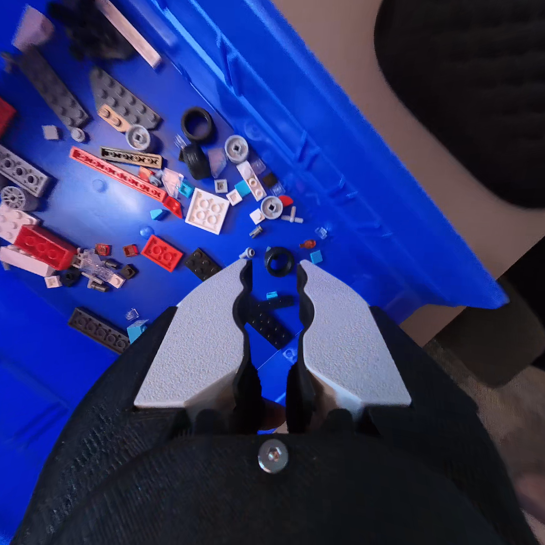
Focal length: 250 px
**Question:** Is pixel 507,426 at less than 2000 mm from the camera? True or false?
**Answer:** True.

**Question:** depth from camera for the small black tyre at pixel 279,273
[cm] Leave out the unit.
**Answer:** 17.8

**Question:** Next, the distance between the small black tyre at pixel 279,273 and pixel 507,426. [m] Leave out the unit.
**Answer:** 1.470

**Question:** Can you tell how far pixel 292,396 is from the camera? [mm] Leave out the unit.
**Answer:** 135

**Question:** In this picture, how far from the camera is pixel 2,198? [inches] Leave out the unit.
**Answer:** 6.6

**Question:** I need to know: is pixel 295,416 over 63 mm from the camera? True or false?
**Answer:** True.

